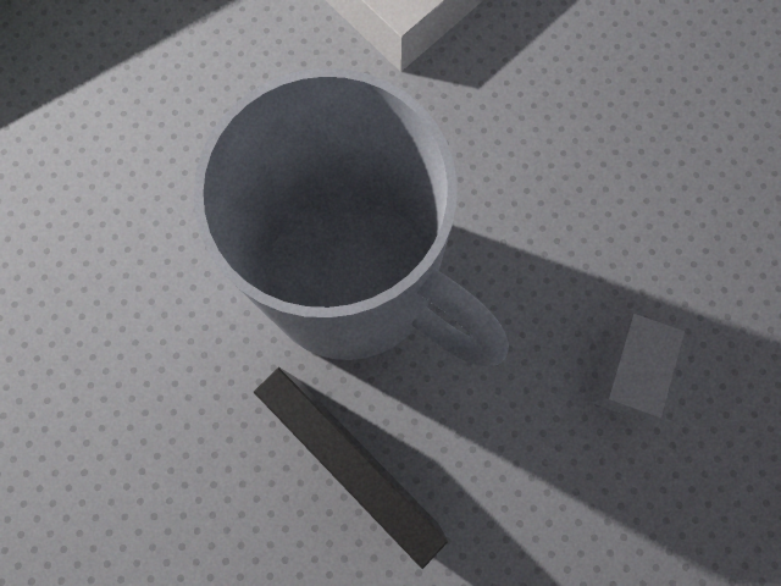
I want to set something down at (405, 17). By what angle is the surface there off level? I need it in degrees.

0

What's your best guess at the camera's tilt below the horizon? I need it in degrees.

78

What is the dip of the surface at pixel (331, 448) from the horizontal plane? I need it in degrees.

0

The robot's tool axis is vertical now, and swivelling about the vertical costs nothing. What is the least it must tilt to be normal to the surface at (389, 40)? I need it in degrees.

90

